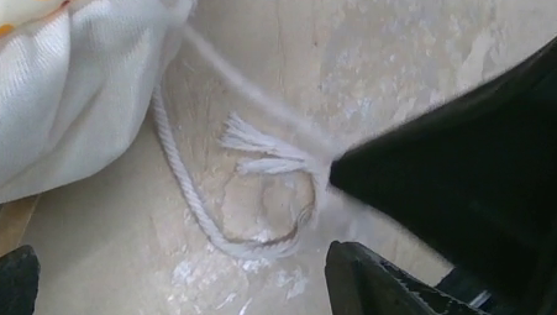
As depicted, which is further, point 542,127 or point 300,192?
point 300,192

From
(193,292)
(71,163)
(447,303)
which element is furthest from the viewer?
(193,292)

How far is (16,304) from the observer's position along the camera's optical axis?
11.7 centimetres

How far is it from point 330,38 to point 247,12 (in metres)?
0.053

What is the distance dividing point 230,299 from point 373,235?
9.7cm

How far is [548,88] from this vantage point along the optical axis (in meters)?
0.136

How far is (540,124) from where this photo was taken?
5.64 inches

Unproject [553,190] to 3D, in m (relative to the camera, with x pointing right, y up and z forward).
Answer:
(0.072, -0.009, 0.148)

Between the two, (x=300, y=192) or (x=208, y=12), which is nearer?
(x=208, y=12)

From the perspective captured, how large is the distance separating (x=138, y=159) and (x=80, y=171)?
0.351 feet

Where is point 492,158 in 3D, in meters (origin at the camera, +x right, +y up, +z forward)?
(0.059, 0.000, 0.156)

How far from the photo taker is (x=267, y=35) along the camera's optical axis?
302 millimetres

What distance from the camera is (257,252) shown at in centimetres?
30.1

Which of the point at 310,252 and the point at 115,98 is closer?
the point at 115,98

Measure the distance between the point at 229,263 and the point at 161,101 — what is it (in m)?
0.097

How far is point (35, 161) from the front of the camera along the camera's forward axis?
14.1 cm

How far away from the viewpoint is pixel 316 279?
317 millimetres

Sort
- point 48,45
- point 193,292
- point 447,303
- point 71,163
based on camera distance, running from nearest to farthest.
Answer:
point 447,303
point 48,45
point 71,163
point 193,292

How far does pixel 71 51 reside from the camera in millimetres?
147

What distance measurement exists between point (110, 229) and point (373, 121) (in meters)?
0.167

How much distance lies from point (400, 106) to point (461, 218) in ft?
0.576

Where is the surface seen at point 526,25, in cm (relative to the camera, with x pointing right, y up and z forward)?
(16.5, 8.8, 37.6)

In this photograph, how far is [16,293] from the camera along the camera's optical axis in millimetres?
117
